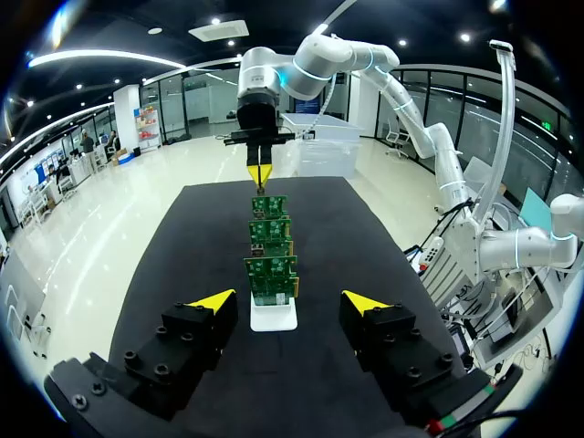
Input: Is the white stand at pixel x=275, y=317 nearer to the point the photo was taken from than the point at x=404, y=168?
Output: Yep.
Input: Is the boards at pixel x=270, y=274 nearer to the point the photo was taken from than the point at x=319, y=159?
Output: Yep.
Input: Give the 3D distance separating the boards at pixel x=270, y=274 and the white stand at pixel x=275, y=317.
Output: 114 mm.
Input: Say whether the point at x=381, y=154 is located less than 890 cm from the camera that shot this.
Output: Yep.
